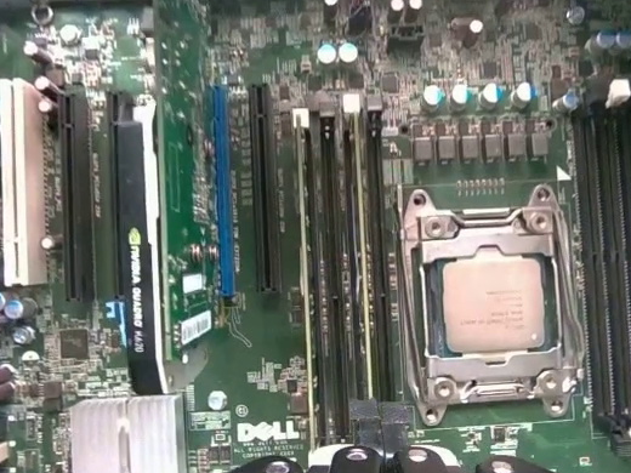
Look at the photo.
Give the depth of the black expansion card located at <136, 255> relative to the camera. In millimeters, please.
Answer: ~142 millimeters.
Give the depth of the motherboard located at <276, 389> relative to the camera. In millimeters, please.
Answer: ~210 millimeters.
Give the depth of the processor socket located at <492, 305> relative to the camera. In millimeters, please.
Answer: ~206 millimeters.
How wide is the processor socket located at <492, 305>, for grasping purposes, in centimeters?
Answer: ~4.3 centimeters.
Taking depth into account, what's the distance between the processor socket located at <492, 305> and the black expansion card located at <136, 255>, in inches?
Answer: ~5.6 inches.
